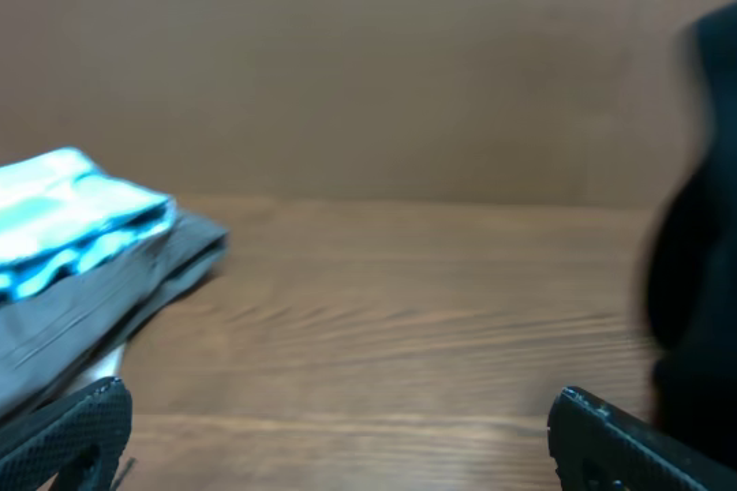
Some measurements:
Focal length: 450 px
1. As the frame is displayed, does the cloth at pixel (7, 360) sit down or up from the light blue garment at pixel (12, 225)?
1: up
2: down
2
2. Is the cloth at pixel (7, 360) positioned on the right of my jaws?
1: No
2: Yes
1
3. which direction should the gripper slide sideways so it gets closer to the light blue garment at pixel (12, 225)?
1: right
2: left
2
